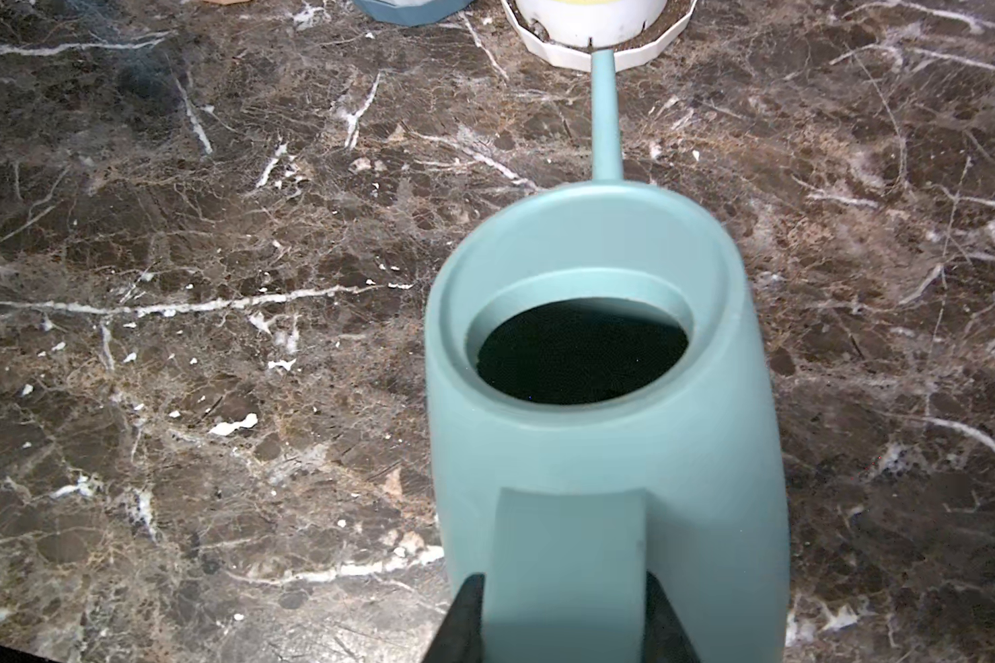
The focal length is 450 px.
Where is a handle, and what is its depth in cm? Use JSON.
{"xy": [566, 563], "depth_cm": 7.3}
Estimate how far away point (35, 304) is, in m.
0.32
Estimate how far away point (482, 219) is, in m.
0.33
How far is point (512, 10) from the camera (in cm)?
37.8
